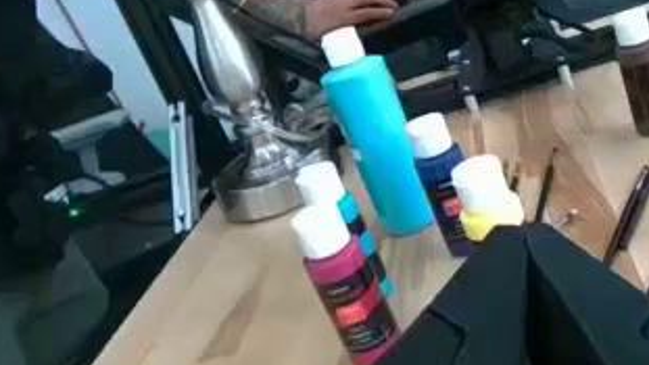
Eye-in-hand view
Who is nearer to the camera, the surface at (518,140) or the surface at (389,255)? Answer: Going with the surface at (389,255).
Who is nearer to the camera, the surface at (320,122) or the surface at (543,101)? Answer: Going with the surface at (543,101).
Who is nearer to the camera, the surface at (620,172) or the surface at (71,190)? Answer: Going with the surface at (620,172).
i need the depth for the surface at (562,180)
Roughly is fine. Answer: That's 502 mm.
